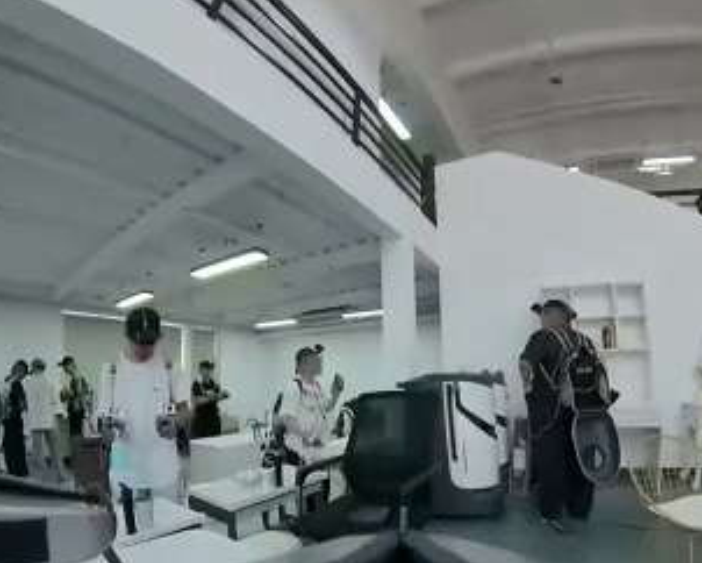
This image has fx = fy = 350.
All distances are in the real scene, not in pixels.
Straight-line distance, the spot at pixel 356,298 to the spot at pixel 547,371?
463.2 centimeters
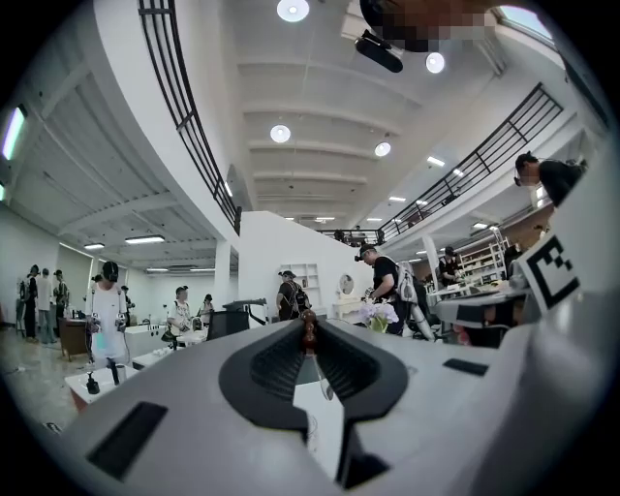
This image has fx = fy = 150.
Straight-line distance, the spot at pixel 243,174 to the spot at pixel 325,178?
380.0 centimeters
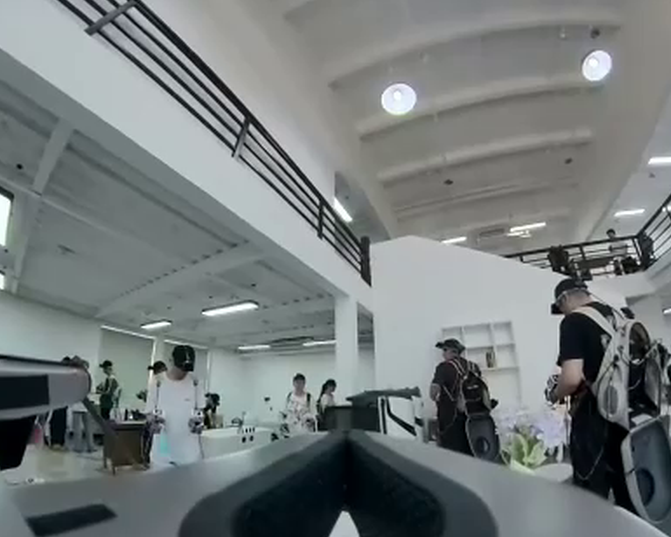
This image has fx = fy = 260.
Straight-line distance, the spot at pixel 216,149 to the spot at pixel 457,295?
370.0 centimeters
